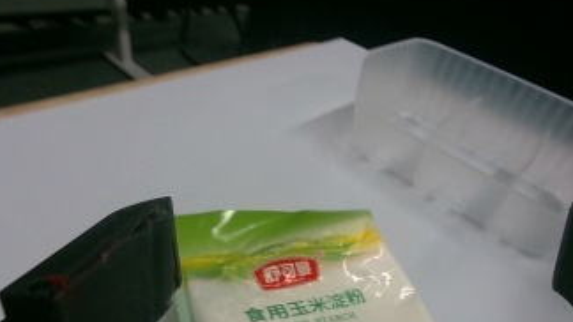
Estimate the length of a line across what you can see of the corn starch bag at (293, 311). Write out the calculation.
True size ≈ 13.5 cm
Edge pixels: (179, 311), (425, 311)
Size in pixels = 425 − 179 = 246 px
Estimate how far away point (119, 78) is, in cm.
161.8
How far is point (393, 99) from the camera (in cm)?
43.1
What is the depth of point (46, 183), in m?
0.270
